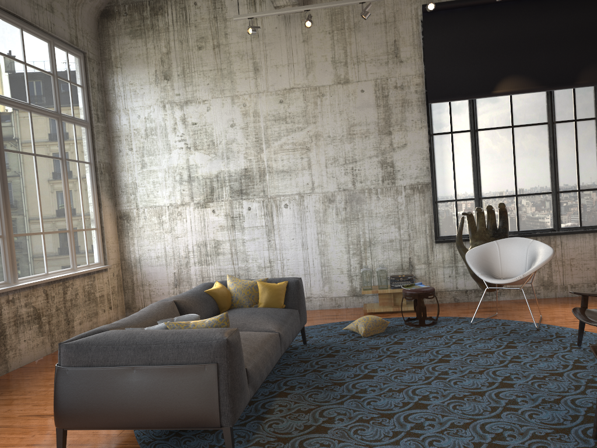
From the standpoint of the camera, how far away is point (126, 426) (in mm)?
3383

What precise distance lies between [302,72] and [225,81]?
1245mm

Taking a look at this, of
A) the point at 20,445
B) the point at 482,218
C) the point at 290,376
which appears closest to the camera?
the point at 20,445

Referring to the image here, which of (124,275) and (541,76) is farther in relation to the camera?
(124,275)

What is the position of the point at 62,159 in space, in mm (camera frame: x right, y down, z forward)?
(-3378, -1162, 7402)

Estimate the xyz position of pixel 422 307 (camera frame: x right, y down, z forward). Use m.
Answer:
(1.57, 0.85, 6.53)

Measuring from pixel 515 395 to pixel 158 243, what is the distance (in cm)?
618

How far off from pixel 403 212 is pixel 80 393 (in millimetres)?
5693

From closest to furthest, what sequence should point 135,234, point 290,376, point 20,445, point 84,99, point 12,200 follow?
1. point 20,445
2. point 290,376
3. point 12,200
4. point 84,99
5. point 135,234

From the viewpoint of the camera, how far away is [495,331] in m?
6.05

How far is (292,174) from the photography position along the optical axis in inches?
323

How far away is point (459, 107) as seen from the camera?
7.87 metres

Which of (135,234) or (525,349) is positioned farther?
(135,234)

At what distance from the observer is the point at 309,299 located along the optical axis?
27.2ft

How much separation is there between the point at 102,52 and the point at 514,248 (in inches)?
278

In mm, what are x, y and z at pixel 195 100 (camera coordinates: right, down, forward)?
(-1664, -2273, 8358)

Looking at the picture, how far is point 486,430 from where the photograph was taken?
3494 mm

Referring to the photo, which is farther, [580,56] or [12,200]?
[580,56]

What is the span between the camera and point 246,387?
3.53 m

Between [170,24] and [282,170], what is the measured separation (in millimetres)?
2973

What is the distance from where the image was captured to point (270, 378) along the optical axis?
4984 millimetres

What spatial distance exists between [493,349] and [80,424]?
395 cm

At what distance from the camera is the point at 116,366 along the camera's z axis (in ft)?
11.1
